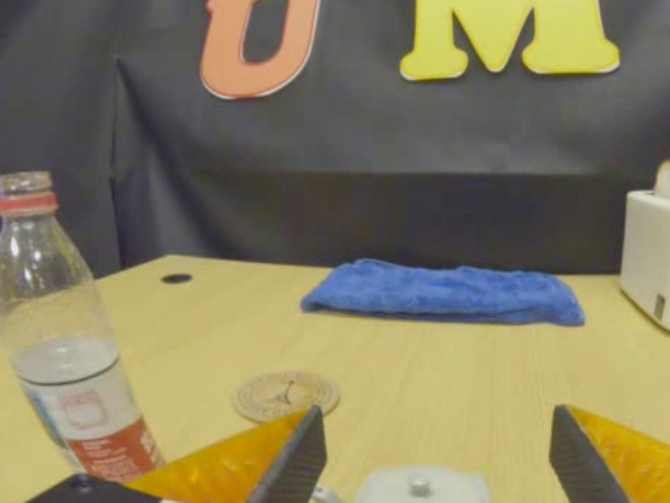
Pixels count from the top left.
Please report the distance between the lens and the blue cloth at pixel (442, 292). 59.4 cm, roughly.
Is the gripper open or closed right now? It's open.
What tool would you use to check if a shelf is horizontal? A spirit level.
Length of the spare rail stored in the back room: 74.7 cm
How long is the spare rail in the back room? The spare rail is 74.7 cm long.
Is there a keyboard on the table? No, none visible.
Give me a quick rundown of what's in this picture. A gripper is over a light wooden table with a clear bottle, a round coaster, a folded blue cloth and part of a white appliance, in front of a dark backdrop with colorful letters.
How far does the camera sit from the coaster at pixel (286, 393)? Roughly 39.0 cm.
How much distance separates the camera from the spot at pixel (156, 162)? Estimated at 98.1 cm.
